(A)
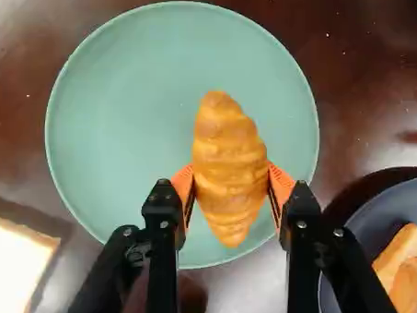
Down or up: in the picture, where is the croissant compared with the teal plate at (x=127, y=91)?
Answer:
Down
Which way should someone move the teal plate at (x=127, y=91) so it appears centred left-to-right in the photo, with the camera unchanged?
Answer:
Right
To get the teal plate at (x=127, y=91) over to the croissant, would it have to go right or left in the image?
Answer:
Right
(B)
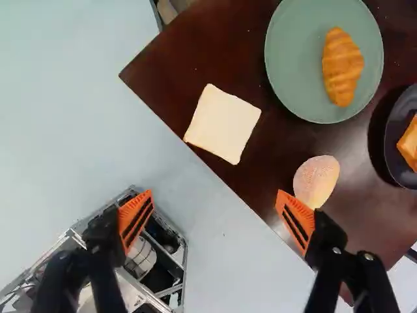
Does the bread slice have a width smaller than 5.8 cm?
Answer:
No
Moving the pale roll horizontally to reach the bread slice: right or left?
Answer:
Left
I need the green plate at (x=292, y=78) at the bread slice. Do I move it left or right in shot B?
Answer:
Left
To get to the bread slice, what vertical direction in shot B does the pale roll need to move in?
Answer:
Up
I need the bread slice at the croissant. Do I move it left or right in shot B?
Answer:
Right
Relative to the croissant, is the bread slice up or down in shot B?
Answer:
Down
